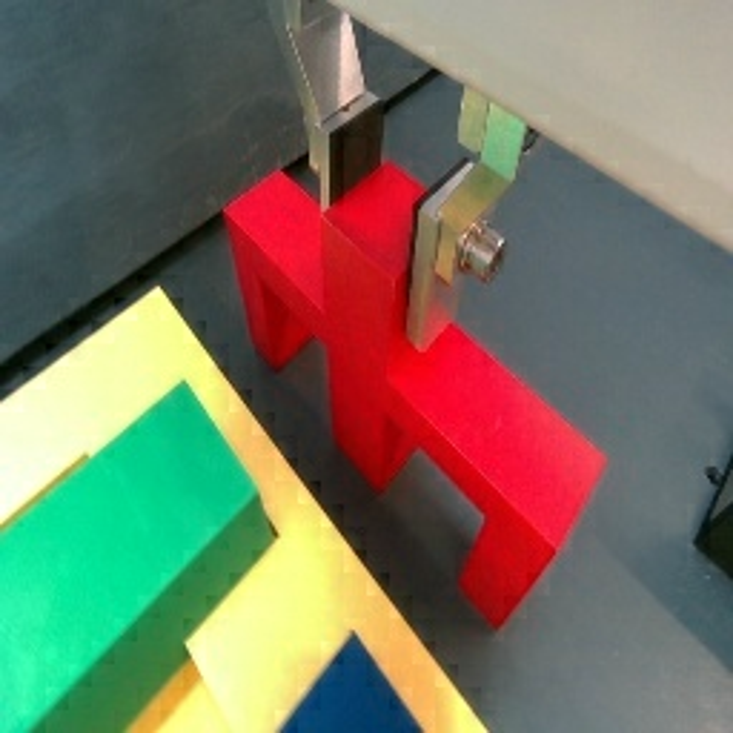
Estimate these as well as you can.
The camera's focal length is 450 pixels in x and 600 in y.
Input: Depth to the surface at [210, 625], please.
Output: Roughly 124 millimeters
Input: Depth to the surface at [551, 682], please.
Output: Roughly 165 millimeters
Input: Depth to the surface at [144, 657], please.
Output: Roughly 111 millimeters
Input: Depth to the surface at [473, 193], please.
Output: Roughly 119 millimeters
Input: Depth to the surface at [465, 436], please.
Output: Roughly 150 millimeters
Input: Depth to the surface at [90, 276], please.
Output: Roughly 240 millimeters
